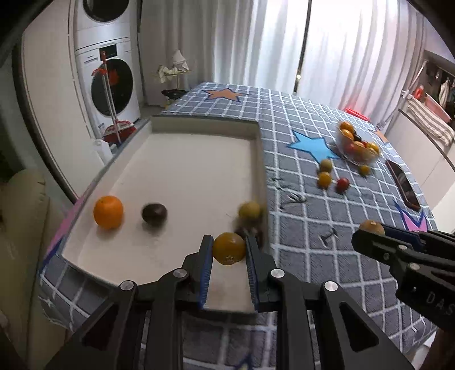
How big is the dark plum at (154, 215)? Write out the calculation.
Physical size ≈ 2.3 cm
Endpoints: (154, 203), (154, 226)
Size in pixels = 226 − 203 = 23 px
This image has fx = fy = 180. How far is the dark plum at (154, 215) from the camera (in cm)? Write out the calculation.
Distance = focal length × physical size ÷ size in pixels = 180 × 2.3 ÷ 23 = 18.0 cm
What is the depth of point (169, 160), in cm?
25.4
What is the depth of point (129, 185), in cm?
21.5
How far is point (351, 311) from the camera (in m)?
0.05
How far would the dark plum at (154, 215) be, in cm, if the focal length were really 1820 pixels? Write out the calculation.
Distance = focal length × physical size ÷ size in pixels = 1820 × 2.3 ÷ 23 = 182.0 cm
